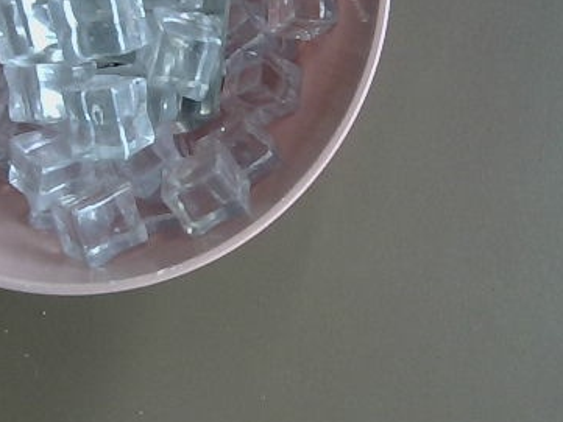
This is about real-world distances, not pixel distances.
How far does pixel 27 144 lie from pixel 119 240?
46 mm

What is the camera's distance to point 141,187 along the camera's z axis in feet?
0.794

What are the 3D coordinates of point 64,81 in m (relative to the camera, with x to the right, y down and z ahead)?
(-0.070, -0.042, 0.227)

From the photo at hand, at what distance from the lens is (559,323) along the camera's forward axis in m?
0.331

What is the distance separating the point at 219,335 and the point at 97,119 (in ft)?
0.435

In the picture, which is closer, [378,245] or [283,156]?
[283,156]

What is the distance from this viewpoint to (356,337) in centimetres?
32.7

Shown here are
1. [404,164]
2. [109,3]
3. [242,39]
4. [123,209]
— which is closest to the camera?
[109,3]

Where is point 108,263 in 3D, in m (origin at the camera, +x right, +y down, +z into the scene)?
(-0.058, 0.018, 0.238)

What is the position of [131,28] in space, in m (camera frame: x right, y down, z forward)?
(-0.047, -0.057, 0.219)

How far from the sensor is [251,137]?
0.846 feet

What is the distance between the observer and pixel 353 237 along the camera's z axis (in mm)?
323

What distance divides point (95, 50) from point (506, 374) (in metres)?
0.227

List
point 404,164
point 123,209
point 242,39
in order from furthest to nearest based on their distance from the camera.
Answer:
1. point 404,164
2. point 242,39
3. point 123,209

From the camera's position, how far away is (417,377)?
33.0 cm

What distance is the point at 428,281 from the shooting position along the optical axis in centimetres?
32.7

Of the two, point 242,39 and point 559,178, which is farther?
point 559,178

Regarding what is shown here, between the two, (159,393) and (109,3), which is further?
(159,393)

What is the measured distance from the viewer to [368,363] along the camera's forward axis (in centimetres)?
32.9

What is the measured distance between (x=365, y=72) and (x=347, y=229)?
11.4 centimetres

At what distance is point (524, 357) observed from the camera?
1.087 feet

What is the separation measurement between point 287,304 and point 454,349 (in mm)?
76
